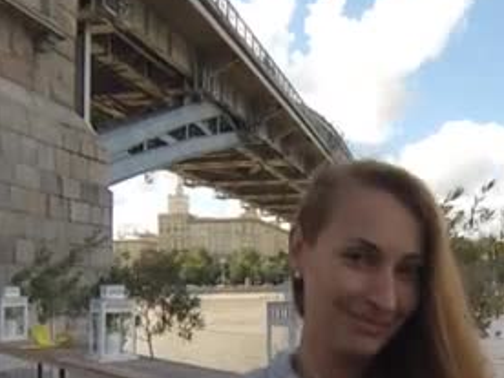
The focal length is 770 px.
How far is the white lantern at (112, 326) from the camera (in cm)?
360.2
